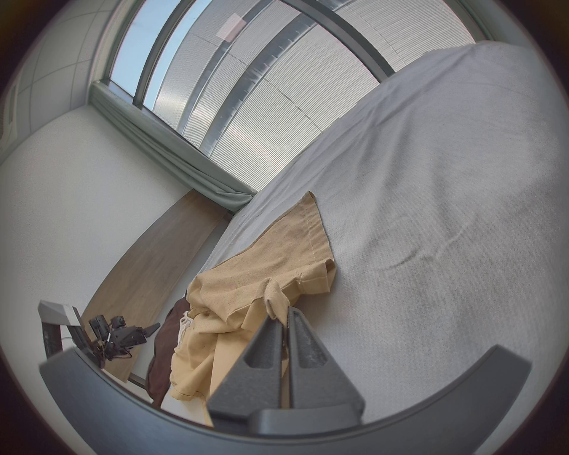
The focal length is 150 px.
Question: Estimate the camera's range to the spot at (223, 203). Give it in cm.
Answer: About 123.8 centimetres from the camera.

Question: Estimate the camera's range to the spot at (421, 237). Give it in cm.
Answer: About 8.5 centimetres from the camera.

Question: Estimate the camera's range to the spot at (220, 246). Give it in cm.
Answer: About 81.8 centimetres from the camera.

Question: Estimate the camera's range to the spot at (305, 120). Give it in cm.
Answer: About 92.4 centimetres from the camera.

